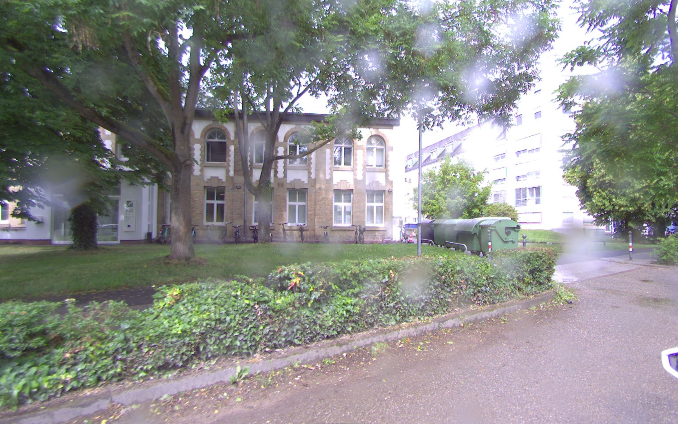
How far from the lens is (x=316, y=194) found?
71.6 feet

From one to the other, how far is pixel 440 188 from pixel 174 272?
110 feet

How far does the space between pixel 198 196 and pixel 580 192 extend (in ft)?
92.5

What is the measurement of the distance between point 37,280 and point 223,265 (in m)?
3.26

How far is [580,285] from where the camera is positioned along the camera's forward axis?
7805 mm

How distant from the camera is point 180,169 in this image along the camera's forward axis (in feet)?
28.2

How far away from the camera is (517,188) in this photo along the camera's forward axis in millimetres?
44959

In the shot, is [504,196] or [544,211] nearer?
[544,211]

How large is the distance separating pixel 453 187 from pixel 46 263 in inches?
1335

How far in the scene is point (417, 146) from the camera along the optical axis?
35.3ft

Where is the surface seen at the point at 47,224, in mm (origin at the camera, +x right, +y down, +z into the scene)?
(-15249, 475, 18029)

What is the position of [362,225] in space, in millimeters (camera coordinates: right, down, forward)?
(1365, 698, 22290)

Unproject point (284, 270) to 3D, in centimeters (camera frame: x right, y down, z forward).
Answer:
(-130, 122, 790)

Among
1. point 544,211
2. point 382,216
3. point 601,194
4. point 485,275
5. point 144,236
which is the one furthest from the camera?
point 544,211

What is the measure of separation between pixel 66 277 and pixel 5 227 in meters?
16.8

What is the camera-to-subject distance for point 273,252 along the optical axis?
36.3 feet

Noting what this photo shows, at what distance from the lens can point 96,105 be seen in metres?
7.60

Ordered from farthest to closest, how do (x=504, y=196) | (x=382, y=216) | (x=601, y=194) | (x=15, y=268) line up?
(x=504, y=196) > (x=601, y=194) > (x=382, y=216) > (x=15, y=268)

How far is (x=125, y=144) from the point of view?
13.0 meters

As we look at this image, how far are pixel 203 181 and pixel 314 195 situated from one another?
6.71 metres

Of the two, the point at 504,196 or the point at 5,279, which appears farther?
the point at 504,196

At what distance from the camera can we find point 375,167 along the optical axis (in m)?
22.5

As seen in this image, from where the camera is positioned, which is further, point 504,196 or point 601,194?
point 504,196
